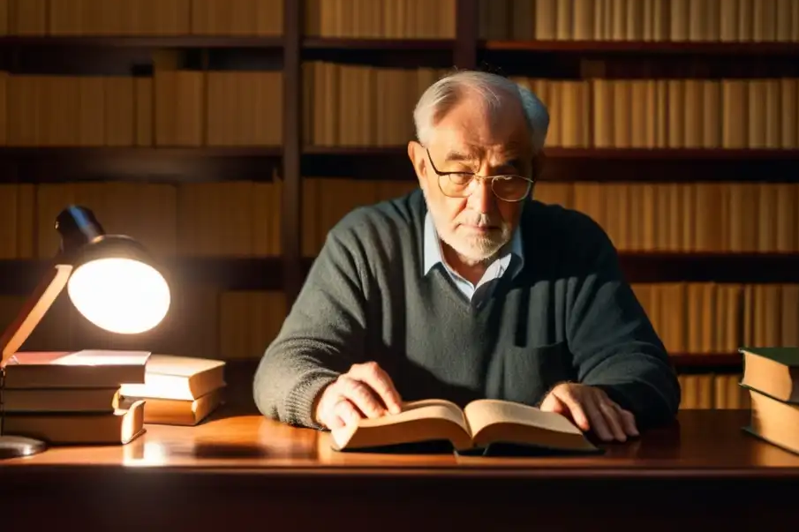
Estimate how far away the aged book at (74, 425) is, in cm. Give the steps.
Edges: (4, 431), (143, 415)
Real span ~ 17.8 cm
Span in the image = sqrt((143 - 4)**2 + (431 - 415)**2) = 140 px
Focal length ~ 1030 px
Depth = focal length * real span / span in the image = 1030 * 17.8 / 140 = 131.0 cm
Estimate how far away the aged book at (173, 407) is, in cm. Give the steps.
Edges: (123, 401), (225, 391)
Real span ~ 14.7 cm
Span in the image = sqrt((225 - 123)**2 + (401 - 391)**2) = 102 px
Depth = focal length * real span / span in the image = 1030 * 14.7 / 102 = 148.4 cm
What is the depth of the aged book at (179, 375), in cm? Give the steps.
Edges: (122, 384), (213, 390)
Real span ~ 13.2 cm
Span in the image = sqrt((213 - 122)**2 + (390 - 384)**2) = 91 px
Depth = focal length * real span / span in the image = 1030 * 13.2 / 91 = 149.4 cm
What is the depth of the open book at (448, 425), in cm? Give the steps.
Edges: (331, 433), (583, 432)
Real span ~ 30.4 cm
Span in the image = sqrt((583 - 331)**2 + (433 - 432)**2) = 252 px
Depth = focal length * real span / span in the image = 1030 * 30.4 / 252 = 124.3 cm
